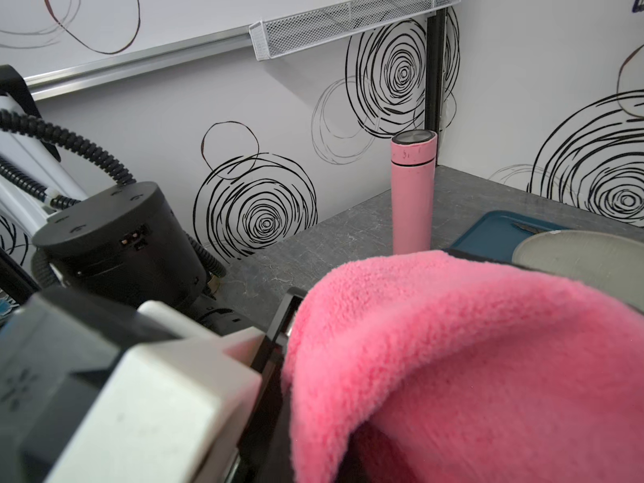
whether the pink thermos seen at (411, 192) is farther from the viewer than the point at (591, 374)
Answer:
yes
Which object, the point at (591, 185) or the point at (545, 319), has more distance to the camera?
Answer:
the point at (591, 185)
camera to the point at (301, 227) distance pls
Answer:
~74.8 cm
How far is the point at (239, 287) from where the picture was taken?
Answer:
~55.0 cm
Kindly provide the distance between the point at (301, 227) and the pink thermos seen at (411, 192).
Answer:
~38.5 cm
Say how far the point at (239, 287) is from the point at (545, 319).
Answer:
~54.0 cm
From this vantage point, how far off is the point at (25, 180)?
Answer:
~19.6 cm
